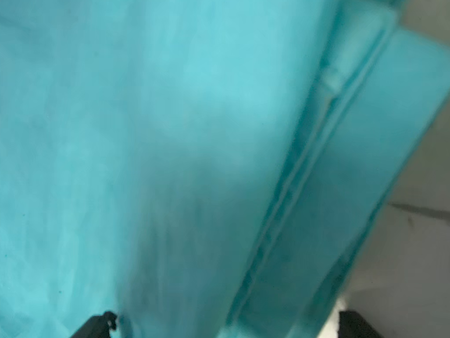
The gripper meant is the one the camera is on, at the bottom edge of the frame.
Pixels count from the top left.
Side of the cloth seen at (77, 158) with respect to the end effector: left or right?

left

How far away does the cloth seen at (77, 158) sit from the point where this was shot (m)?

0.108 meters

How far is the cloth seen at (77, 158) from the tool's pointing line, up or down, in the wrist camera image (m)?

up: 0.041 meters

